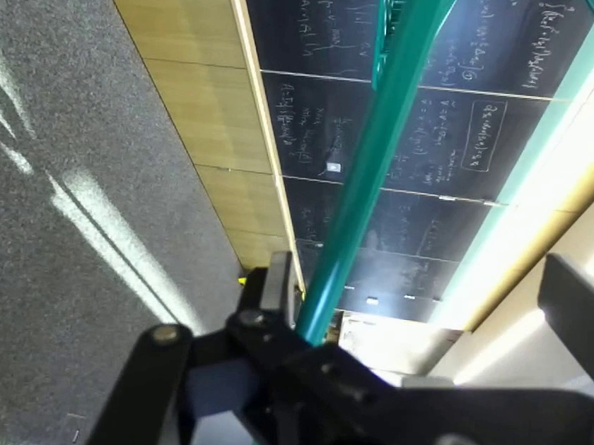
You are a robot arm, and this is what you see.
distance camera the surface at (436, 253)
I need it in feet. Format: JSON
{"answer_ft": 13.5}
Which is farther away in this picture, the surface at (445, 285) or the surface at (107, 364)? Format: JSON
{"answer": "surface at (445, 285)"}
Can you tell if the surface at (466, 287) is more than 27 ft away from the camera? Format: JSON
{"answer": false}
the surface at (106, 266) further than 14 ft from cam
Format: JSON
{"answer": false}
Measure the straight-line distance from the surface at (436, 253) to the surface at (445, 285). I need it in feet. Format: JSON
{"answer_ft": 2.4}
